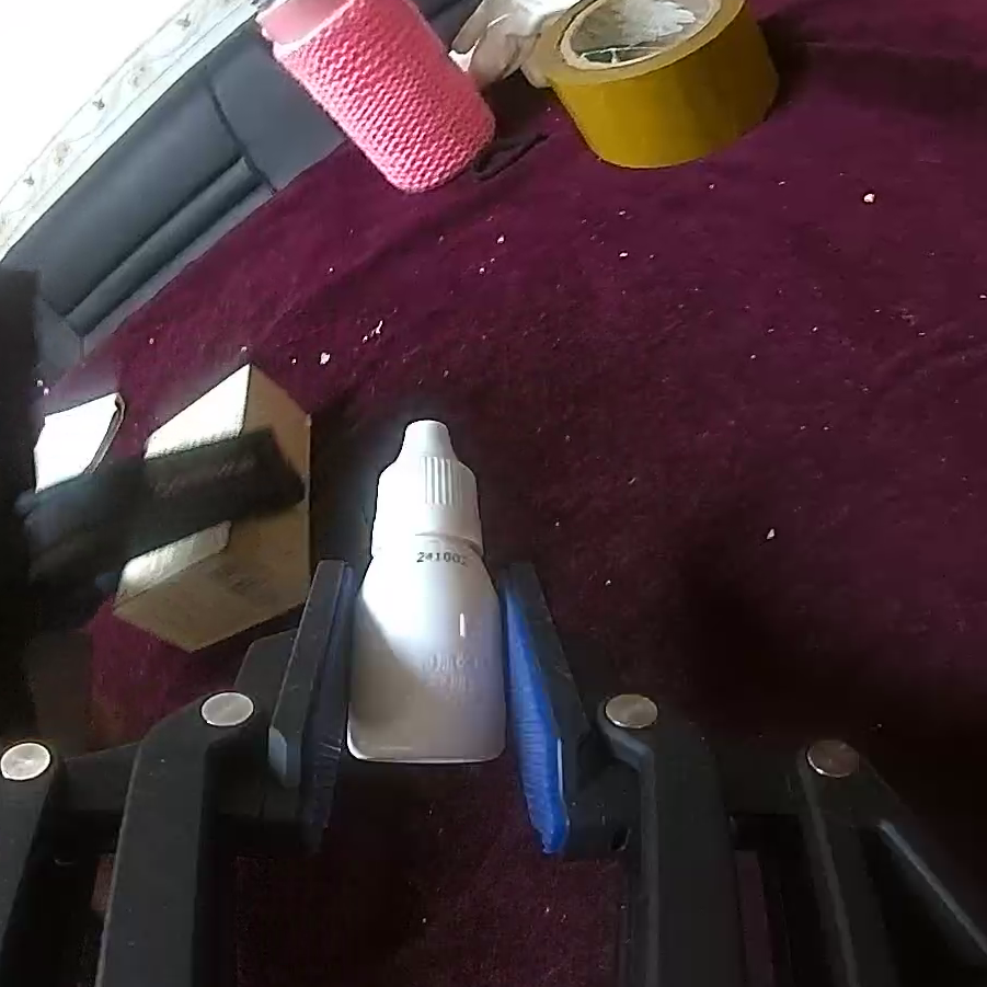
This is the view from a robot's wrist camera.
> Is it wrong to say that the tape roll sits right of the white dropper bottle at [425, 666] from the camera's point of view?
No.
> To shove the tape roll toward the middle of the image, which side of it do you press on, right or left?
Right.
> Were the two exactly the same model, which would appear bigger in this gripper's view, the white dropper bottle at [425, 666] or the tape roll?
The white dropper bottle.
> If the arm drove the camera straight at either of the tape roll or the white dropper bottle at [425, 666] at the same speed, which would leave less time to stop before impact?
The white dropper bottle.
